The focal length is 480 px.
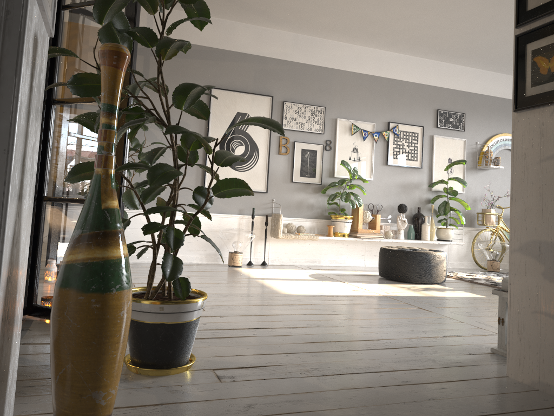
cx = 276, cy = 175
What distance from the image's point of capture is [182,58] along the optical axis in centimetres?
574

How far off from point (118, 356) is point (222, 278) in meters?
3.30

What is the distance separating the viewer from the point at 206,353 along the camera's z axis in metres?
2.19

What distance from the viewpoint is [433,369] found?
7.06 ft

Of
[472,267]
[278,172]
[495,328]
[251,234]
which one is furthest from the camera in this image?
[472,267]

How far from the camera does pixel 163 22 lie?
84.0 inches

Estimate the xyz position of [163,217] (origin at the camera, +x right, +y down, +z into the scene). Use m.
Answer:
(-0.49, 0.18, 2.07)

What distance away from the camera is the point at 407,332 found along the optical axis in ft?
9.24

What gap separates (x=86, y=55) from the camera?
2.67 metres

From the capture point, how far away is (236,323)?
2.79m

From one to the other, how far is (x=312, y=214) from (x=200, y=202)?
13.8 ft

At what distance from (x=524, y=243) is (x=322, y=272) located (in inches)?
140

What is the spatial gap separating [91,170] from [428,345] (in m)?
1.92

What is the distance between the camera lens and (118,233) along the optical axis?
1.36 metres

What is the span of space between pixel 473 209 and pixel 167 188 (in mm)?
4468

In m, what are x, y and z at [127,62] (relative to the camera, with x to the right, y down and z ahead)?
(-0.44, -0.33, 1.42)

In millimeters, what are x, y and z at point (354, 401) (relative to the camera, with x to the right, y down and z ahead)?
(279, 814, 1723)

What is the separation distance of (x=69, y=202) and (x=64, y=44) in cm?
92

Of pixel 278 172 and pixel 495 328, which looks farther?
pixel 278 172

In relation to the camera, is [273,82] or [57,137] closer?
[57,137]

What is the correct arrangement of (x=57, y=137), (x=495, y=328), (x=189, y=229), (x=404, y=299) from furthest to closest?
(x=404, y=299)
(x=495, y=328)
(x=57, y=137)
(x=189, y=229)

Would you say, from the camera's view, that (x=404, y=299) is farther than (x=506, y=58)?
No

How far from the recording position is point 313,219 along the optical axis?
6190 millimetres
